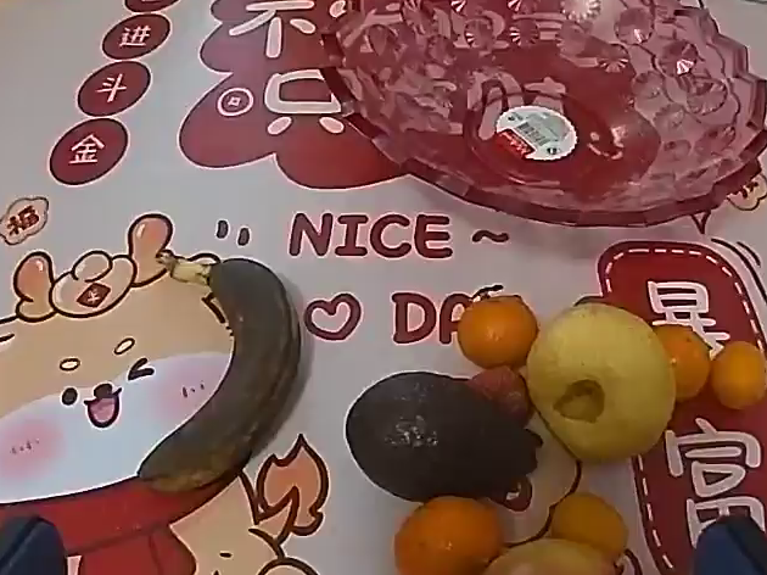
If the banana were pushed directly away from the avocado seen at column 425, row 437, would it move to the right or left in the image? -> Left.
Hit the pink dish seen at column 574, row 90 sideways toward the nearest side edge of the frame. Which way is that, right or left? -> Right.
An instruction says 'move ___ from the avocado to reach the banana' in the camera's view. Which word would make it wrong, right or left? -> Right.
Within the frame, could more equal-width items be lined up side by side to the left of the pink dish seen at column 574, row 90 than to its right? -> Yes.
